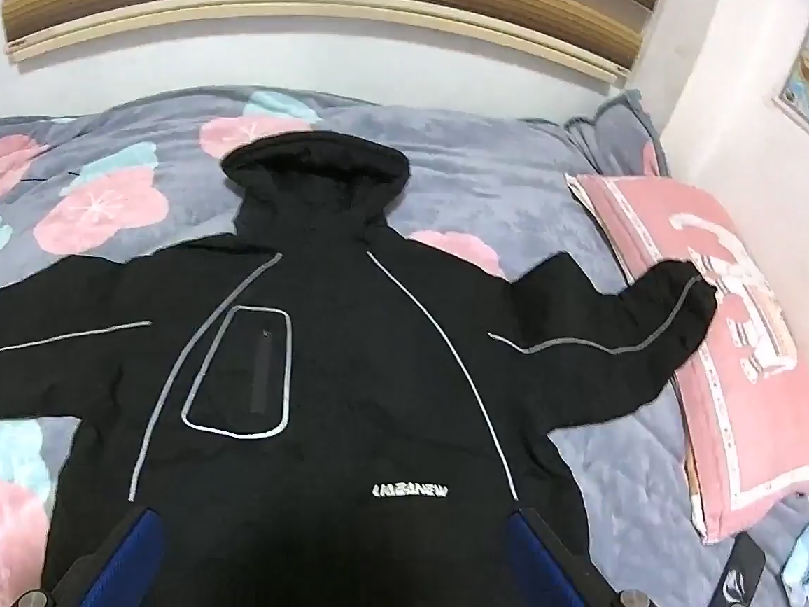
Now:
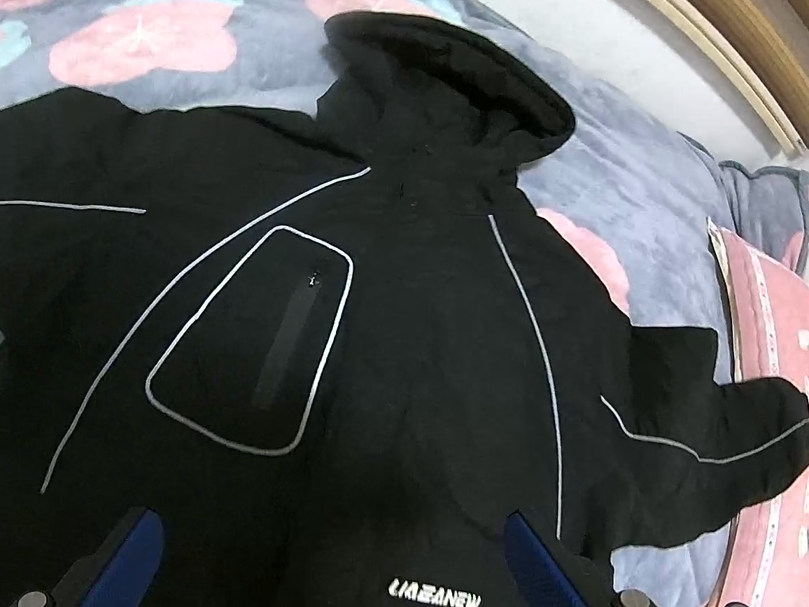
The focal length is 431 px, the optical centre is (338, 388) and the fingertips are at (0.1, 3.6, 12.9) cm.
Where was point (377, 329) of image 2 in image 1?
[315, 348]
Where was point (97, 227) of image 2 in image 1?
[122, 339]
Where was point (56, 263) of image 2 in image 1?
[101, 367]
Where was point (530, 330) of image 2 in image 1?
[420, 313]
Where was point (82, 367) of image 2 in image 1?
[137, 424]
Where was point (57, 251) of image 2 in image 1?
[99, 360]
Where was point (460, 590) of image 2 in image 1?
[427, 483]
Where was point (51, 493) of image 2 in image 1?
[135, 500]
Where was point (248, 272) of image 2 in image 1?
[225, 341]
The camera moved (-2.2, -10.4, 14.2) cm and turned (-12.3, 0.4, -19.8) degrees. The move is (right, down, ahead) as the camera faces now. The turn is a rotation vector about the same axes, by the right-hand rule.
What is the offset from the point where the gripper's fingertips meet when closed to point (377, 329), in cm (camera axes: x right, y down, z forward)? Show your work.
Match in image 1: (315, 348)
Lens distortion: small
With the camera's turn undone = (315, 348) rotated by (12.3, -0.4, 19.8) degrees = (343, 247)
Shift in y = 247 - 329 = -82 px
Pixels from centre = 247 - 388 = -141 px
Depth = (focal length * move down - pixels from centre * move ahead) / shift = (431 * (-10.4) - (-141) * 14.2) / (-82) = (-4482.4 - (-2002.2)) / (-82) = -2480.2 / (-82) = 30.2 cm
Right of the camera = (x - centre x) * depth / focal length = (377 - 338) * 30.2 / 431 = 2.7 cm
Down from the camera = (y - centre y) * depth / focal length = (329 - 388) * 30.2 / 431 = -4.1 cm
Offset = (right, down, depth) - fingertips = (2.7, -4.1, 30.2) - (0.1, 3.6, 12.9) = (2.6, -7.7, 17.3) cm
Would the fingertips close on that exact spot? no
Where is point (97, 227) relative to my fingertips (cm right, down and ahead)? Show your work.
Match in image 1: (122, 339)
Lens distortion: too large to triangulate
Estimated depth ~ 25.7 cm
Right of the camera ~ -17.2 cm
Down from the camera ~ -11.5 cm
Offset = (right, down, depth) - fingertips = (-17.2, -11.5, 25.7) - (0.1, 3.6, 12.9) = (-17.3, -15.1, 12.8) cm
Would the fingertips close on that exact spot? no
